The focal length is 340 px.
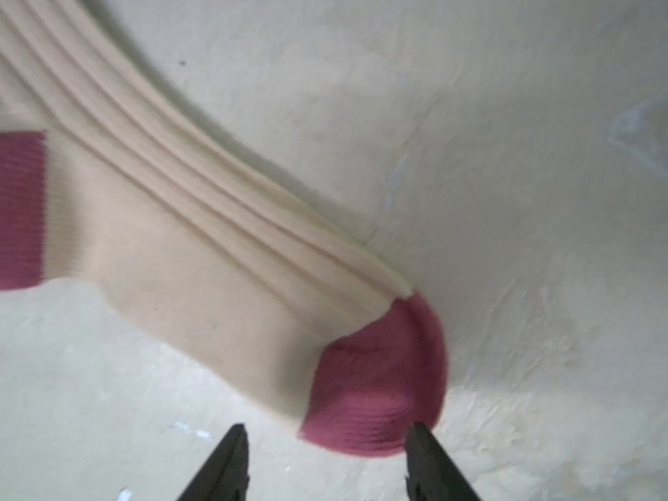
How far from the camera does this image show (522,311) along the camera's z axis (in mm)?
119

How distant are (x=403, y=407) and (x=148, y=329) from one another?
0.10 m

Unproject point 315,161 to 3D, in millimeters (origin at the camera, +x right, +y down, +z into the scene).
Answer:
(-6, -28, 113)

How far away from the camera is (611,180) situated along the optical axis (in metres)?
0.11

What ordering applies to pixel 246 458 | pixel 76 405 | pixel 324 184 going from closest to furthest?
1. pixel 246 458
2. pixel 324 184
3. pixel 76 405

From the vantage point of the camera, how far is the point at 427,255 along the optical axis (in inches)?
4.60

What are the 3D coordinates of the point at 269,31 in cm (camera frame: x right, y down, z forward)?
(-2.0, -6.4, 10.6)

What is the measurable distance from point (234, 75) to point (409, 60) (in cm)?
5.6

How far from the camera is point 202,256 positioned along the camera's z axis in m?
0.12

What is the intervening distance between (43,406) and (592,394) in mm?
218

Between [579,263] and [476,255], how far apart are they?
3.4cm

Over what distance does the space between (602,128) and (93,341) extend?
19.3 centimetres

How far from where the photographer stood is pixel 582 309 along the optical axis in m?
0.12

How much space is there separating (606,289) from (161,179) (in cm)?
15.7

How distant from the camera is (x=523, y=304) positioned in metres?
0.12

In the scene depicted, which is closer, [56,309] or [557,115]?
[557,115]

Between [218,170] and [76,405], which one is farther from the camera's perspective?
[76,405]

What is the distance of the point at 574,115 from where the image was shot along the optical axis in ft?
0.35

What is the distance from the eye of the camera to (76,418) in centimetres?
13.8

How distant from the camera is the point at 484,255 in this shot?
116 mm

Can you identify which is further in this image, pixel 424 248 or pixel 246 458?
pixel 424 248

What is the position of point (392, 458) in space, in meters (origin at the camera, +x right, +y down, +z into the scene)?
(0.023, 0.078, 0.133)

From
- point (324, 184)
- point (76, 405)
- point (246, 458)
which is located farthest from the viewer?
point (76, 405)
